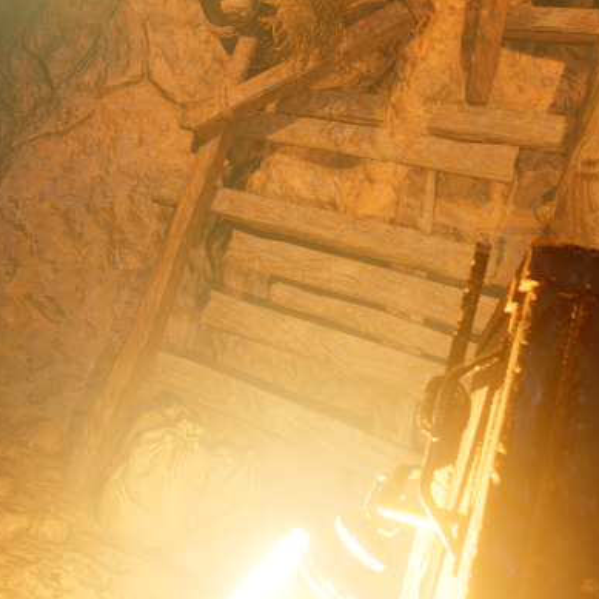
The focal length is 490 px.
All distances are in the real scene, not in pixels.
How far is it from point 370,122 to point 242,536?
2.89 meters

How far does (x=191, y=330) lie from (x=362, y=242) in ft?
5.81

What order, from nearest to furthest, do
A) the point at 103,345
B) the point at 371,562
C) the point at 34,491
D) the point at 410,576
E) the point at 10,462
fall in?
the point at 371,562
the point at 410,576
the point at 34,491
the point at 10,462
the point at 103,345

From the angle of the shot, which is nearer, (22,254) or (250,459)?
(250,459)

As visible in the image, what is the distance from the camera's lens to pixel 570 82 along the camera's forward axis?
136 inches

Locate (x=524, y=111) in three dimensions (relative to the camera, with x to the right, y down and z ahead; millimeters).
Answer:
(1505, -1281, 3309)

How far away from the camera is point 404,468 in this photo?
1228mm

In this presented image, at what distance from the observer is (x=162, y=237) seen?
4389mm

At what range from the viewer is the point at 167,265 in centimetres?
357

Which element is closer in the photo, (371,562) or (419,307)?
(371,562)

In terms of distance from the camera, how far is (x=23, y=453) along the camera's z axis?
12.0 ft

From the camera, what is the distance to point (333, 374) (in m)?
3.84

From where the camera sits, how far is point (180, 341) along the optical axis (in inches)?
171

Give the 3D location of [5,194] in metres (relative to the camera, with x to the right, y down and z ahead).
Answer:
(-2.93, -1.04, 4.58)

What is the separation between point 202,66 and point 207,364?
278 cm

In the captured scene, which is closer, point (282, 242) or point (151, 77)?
point (282, 242)

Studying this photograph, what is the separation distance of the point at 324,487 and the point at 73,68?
4.91 meters

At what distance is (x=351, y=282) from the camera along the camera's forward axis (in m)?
3.41

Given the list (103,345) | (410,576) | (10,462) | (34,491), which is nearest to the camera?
(410,576)

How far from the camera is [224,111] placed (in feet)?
11.5

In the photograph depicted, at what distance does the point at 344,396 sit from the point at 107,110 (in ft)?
11.4

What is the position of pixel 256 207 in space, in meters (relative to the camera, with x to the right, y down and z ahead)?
(-0.34, -0.72, 3.69)

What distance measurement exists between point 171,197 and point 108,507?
2239 millimetres
